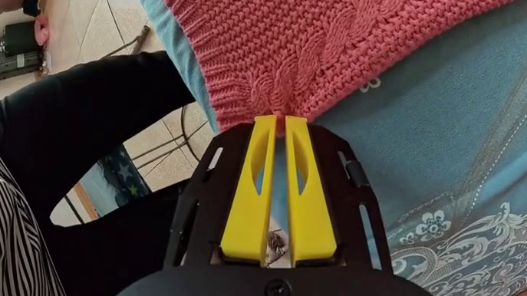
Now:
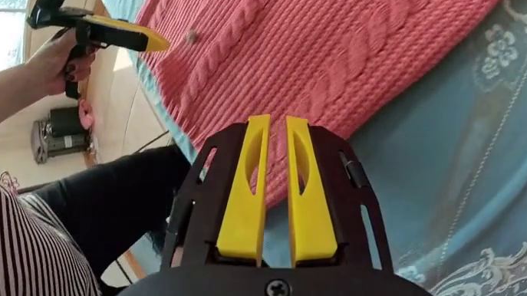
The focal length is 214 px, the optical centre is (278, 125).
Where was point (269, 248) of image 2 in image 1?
hidden
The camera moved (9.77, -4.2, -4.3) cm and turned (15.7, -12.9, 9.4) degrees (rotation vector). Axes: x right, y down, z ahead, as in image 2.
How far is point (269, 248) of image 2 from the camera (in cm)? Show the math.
In image 1: hidden, so can't triangulate
Depth by eye ≈ 21.0 cm
